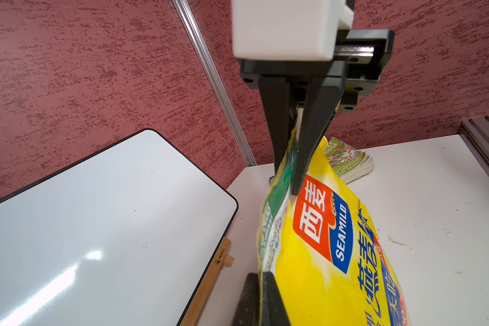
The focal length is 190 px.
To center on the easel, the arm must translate left.
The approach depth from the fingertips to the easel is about 15 cm.
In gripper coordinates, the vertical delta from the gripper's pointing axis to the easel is 25 cm down.
